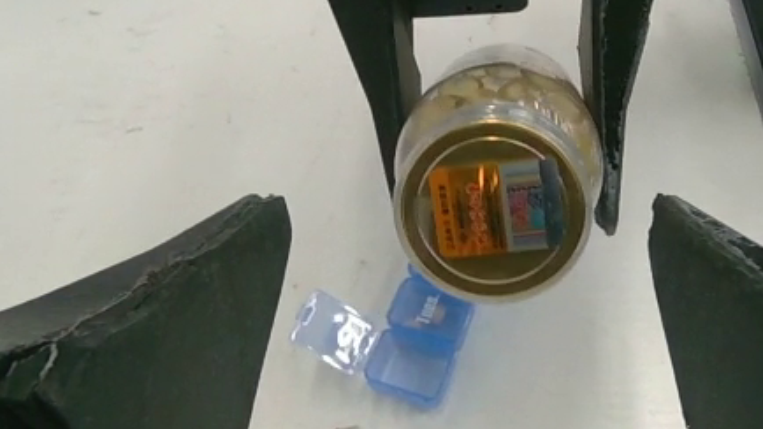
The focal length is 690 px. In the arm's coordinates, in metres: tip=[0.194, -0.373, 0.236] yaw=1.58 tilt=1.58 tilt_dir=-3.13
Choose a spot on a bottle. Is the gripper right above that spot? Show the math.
Bottle: pixel (496, 159)
Going straight down, the gripper lands at: (465, 213)
Gap right in the image: about 0.009 m
Gap up in the image: about -0.001 m
Image right, in the arm's axes = (cos(yaw), sin(yaw)) = (cos(1.58), sin(1.58)) = (-0.009, 1.000)
Image up, in the arm's axes = (-sin(yaw), cos(yaw)) = (-1.000, -0.009)
Move = gap right * image right + gap up * image up = 0.009 * (-0.009, 1.000) + (-0.001) * (-1.000, -0.009) = (0.001, 0.009) m
Goal = tip + move = (0.194, -0.373) + (0.001, 0.009) = (0.195, -0.364) m
Length of the move = sqrt(0.001^2 + 0.009^2) = 0.009 m
Lined up (within 0.02 m)? 0.009 < 0.02, so yes
